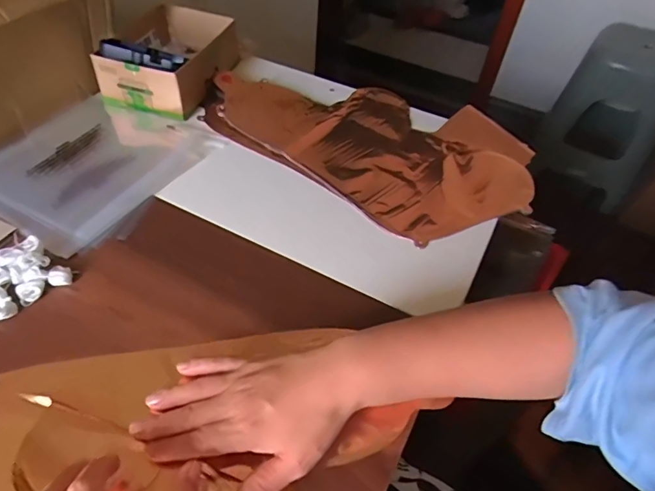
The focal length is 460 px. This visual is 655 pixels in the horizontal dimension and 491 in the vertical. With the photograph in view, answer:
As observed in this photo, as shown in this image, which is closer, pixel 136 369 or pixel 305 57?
pixel 136 369

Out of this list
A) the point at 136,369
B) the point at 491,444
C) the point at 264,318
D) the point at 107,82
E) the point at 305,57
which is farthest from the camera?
the point at 305,57

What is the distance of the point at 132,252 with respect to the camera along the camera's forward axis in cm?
46.9

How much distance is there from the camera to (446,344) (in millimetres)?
341

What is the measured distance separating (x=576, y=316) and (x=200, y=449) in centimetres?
28.2

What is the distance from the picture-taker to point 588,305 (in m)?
0.331

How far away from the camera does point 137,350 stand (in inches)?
15.86

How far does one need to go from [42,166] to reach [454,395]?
0.518m

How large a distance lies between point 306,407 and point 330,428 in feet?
0.083

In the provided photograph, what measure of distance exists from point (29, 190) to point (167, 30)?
0.344 meters

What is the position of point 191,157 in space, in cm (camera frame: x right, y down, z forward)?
(-17.0, -10.9, 56.9)

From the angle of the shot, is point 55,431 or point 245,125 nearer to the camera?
point 55,431

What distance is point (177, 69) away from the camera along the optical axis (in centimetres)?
59.0

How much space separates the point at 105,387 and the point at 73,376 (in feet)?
0.099

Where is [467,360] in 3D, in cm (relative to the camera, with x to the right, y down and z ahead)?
(10.3, 8.5, 34.6)

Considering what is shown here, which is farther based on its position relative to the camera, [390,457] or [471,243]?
[471,243]

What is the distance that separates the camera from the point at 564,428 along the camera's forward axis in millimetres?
358

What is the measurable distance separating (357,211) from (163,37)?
44.4cm

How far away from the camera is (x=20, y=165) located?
1.782 ft

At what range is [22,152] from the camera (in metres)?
0.558

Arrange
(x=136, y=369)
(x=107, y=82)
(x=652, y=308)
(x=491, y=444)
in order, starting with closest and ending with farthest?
1. (x=652, y=308)
2. (x=136, y=369)
3. (x=107, y=82)
4. (x=491, y=444)

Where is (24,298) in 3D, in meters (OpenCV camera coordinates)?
(-0.281, 0.049, 0.418)

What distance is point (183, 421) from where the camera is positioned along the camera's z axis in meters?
0.340
